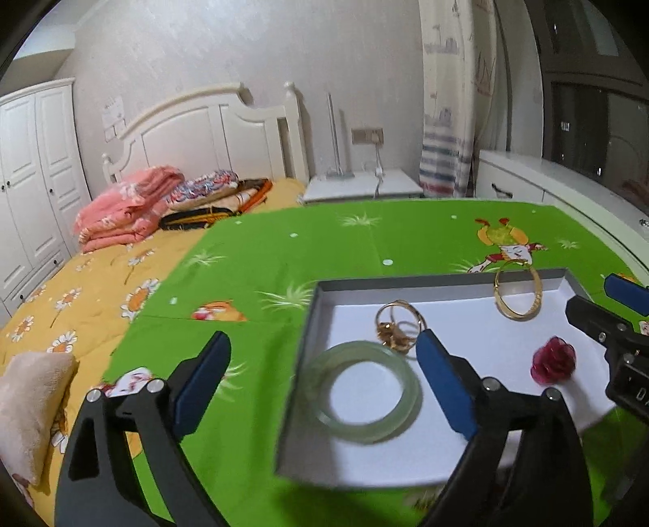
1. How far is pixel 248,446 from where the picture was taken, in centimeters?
~13.5cm
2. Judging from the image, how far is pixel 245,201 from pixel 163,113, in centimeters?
~92.4cm
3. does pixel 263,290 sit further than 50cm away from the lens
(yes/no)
no
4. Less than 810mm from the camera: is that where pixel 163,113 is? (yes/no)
no
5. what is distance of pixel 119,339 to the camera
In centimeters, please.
~44.9cm
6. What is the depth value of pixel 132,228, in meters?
~0.976m
